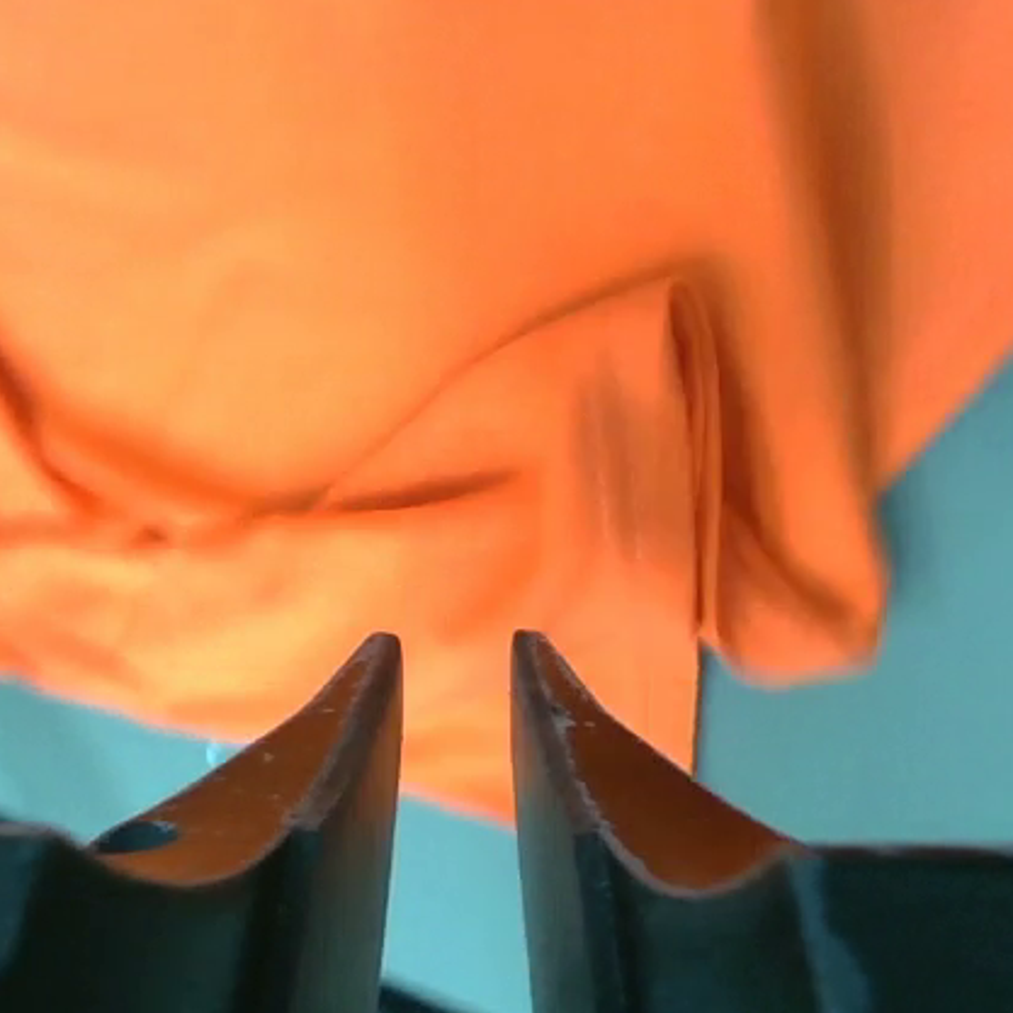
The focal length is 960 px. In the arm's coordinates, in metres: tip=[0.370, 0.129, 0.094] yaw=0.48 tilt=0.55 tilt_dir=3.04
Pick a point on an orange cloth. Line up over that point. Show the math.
Orange cloth: pixel (205, 304)
Where the gripper would land: (615, 444)
Offset right in the image ≈ -0.112 m
Offset up in the image ≈ 0.011 m
Image right, in the arm's axes = (cos(yaw), sin(yaw)) = (cos(0.48), sin(0.48)) = (0.887, 0.462)
Image up, in the arm's axes = (-sin(yaw), cos(yaw)) = (-0.462, 0.887)
Move = offset right × image right + offset up × image up = -0.112 × (0.887, 0.462) + 0.011 × (-0.462, 0.887) = (-0.104, -0.042) m
Goal = tip + move = (0.370, 0.129) + (-0.104, -0.042) = (0.266, 0.087) m
Distance to move = √((-0.104)² + (-0.042)²) = 0.112 m
Lined up before the move (within 0.02 m)? 0.112 ≥ 0.02, so no
